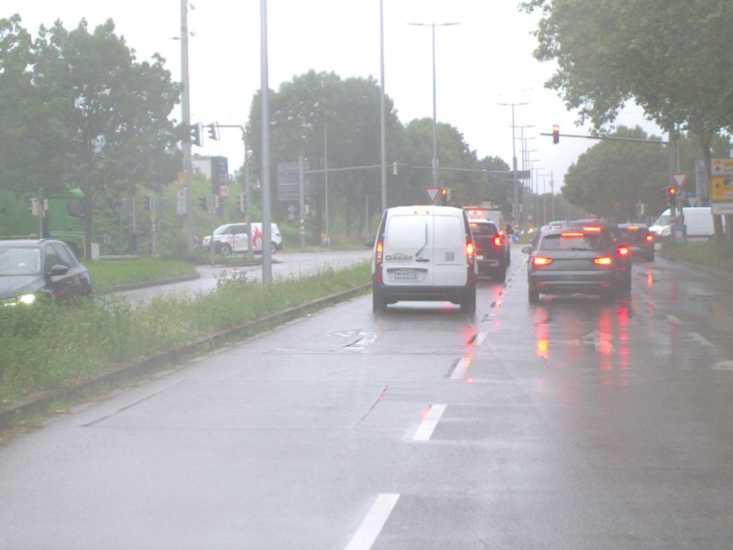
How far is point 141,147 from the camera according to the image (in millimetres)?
76467

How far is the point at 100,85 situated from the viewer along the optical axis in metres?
76.2

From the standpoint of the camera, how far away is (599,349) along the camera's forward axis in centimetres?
4092

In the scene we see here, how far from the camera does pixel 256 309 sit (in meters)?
28.3

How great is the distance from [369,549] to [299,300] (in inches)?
901

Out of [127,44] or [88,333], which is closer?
[88,333]

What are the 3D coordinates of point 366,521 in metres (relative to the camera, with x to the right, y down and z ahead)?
(0.00, 1.27, 11.18)

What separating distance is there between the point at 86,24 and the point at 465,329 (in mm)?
43806

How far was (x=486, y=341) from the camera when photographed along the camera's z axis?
3565cm

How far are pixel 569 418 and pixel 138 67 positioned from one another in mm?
60358

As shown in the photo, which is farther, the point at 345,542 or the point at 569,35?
the point at 569,35

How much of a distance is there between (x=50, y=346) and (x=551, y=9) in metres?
46.7

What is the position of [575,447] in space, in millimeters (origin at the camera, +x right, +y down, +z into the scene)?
(1469, 1201, 15215)

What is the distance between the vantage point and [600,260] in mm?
40965

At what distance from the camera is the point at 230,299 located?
91.2 ft

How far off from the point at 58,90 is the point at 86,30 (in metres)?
14.3

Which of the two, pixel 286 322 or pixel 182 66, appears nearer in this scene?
pixel 286 322

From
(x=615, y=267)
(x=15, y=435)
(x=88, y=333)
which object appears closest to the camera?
(x=15, y=435)

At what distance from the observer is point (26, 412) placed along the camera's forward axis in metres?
16.0

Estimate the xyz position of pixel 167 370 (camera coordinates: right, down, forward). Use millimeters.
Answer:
(-1987, 946, 21608)

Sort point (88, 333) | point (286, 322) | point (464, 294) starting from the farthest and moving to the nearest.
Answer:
point (464, 294) > point (286, 322) > point (88, 333)

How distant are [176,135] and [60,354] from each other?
191ft

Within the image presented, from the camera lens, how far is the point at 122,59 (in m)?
76.3
